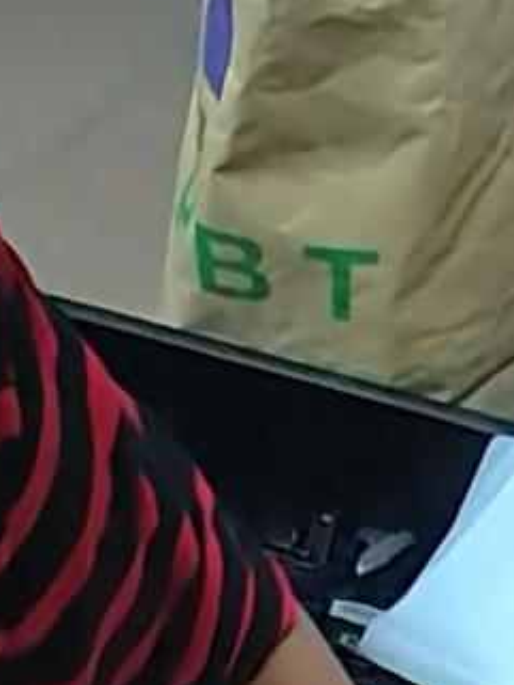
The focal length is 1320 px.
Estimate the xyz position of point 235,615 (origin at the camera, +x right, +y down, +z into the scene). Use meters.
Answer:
(-0.005, 0.068, 0.325)

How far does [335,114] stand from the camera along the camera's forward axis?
0.814m

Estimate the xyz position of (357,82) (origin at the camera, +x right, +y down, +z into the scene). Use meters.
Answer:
(0.060, -0.153, 0.794)

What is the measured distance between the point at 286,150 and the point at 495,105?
0.133 meters

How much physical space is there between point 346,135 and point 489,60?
97mm

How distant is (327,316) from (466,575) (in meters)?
0.465

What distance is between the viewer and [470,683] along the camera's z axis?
0.428 meters

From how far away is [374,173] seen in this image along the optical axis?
0.842m

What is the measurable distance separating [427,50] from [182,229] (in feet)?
0.739

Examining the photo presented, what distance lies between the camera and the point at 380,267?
34.45 inches

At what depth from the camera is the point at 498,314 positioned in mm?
947

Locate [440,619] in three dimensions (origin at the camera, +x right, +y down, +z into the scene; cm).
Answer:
(6.3, 9.5, 44.4)

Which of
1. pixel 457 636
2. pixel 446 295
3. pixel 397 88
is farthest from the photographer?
pixel 446 295

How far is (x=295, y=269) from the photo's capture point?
0.893 meters

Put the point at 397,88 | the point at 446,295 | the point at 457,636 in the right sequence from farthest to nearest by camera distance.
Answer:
the point at 446,295
the point at 397,88
the point at 457,636

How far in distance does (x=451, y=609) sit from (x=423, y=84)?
424 millimetres

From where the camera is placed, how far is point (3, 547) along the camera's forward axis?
25.3 centimetres

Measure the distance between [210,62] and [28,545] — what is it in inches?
23.86

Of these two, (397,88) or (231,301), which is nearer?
(397,88)

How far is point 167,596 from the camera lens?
310mm

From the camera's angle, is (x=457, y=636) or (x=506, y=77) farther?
(x=506, y=77)

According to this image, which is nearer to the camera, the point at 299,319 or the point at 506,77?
the point at 506,77

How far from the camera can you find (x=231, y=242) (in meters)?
0.897
